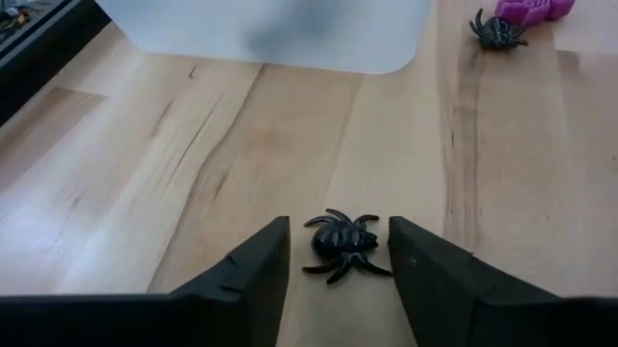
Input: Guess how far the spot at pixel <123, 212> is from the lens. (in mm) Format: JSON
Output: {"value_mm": 130}
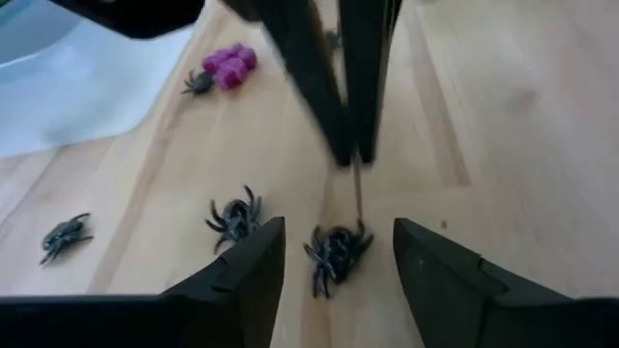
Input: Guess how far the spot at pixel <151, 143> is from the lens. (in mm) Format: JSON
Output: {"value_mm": 205}
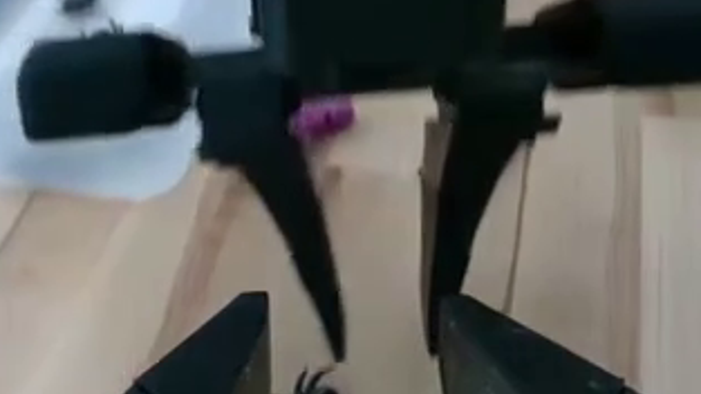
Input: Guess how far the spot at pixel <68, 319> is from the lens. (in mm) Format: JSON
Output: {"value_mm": 292}
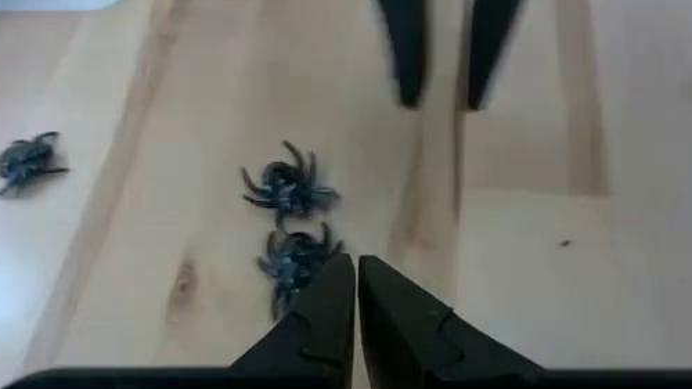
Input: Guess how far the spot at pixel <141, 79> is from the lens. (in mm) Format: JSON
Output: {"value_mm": 181}
